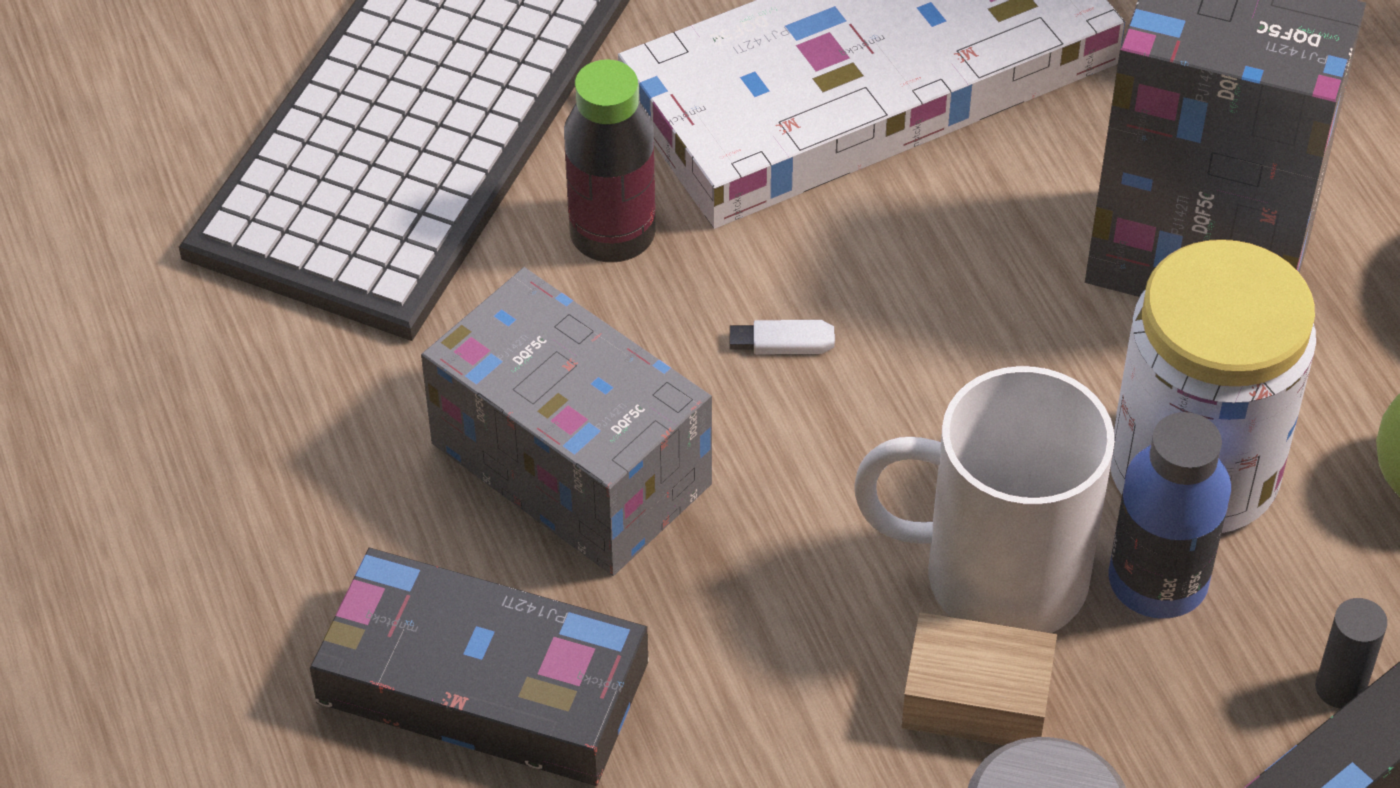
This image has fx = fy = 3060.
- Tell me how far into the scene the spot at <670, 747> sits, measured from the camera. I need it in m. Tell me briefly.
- I'd estimate 1.36 meters.
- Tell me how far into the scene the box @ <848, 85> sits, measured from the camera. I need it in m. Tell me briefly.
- I'd estimate 1.56 meters.
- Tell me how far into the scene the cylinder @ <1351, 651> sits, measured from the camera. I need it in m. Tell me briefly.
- I'd estimate 1.34 meters.
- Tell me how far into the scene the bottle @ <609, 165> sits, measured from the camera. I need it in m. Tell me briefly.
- I'd estimate 1.48 meters.
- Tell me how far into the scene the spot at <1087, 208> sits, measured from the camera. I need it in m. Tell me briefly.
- I'd estimate 1.55 meters.
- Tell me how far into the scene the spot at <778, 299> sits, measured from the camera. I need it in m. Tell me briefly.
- I'd estimate 1.52 meters.
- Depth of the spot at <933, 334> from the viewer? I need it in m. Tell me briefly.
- About 1.50 meters from the camera.
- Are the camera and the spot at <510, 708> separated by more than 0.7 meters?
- Yep
